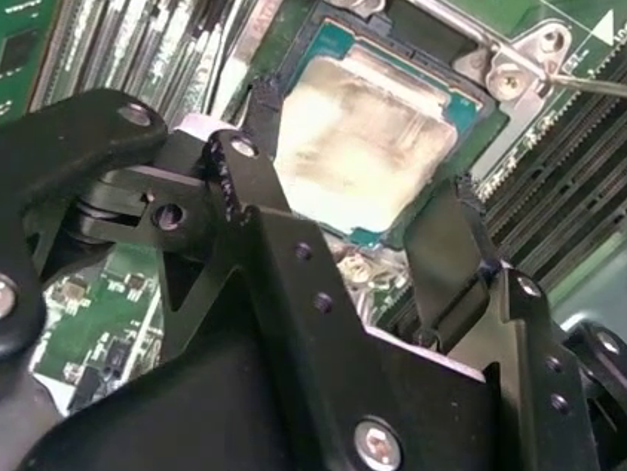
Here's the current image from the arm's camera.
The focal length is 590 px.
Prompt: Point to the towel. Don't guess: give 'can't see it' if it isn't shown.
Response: can't see it

Prompt: What is the depth value of the surface at (409, 251) (m)?
Response: 0.152 meters

Prompt: Point to the cpu, then give the depth in m. Don't guess: give 'can't see it' if it isn't shown.
Response: (357, 144), 0.147 meters

